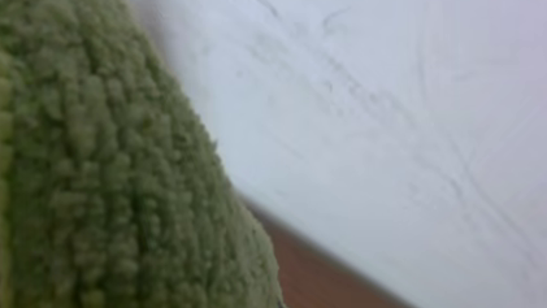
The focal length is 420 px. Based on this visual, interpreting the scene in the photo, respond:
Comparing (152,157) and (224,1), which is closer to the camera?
(152,157)

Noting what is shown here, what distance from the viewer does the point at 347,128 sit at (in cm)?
33.5

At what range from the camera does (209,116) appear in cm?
33.6

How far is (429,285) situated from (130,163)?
52.8 cm

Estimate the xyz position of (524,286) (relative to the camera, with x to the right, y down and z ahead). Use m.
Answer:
(0.275, 0.146, 0.494)

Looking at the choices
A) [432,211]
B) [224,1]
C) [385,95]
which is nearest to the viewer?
[224,1]

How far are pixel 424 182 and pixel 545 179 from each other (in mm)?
90

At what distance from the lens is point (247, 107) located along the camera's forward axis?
326mm

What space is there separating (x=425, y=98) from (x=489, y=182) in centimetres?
11.6

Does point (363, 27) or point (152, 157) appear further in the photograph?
point (363, 27)

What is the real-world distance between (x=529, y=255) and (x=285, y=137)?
0.285 m

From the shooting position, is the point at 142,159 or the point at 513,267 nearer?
the point at 142,159

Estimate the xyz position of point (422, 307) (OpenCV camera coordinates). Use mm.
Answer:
(184, 191, 545)

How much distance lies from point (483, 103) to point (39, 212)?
0.309 m

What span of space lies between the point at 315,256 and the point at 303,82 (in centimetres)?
20.4

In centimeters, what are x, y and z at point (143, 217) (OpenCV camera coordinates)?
(-1.9, 0.9, 6.1)

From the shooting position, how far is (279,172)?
1.250ft

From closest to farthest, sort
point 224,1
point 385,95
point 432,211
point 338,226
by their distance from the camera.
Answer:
point 224,1
point 385,95
point 432,211
point 338,226

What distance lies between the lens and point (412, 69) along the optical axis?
11.16 inches

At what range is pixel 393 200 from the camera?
15.81 inches

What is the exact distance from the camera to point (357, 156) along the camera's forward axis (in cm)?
35.9

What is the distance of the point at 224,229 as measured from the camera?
0.232ft

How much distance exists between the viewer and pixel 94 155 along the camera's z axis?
59 millimetres
